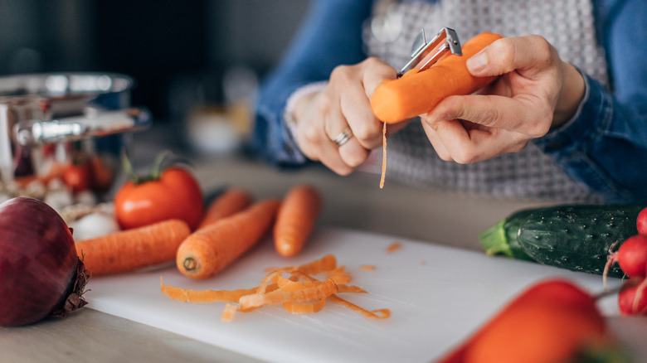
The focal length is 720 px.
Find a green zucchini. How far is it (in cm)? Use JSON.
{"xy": [564, 234], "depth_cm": 60.4}
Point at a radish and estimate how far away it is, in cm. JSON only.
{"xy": [633, 255], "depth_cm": 51.8}
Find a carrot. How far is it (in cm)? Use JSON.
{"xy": [429, 85], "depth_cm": 51.7}
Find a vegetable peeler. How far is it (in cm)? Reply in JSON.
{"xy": [431, 50], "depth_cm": 56.5}
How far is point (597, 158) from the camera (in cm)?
72.7
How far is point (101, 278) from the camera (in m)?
0.648
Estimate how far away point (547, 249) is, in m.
0.612
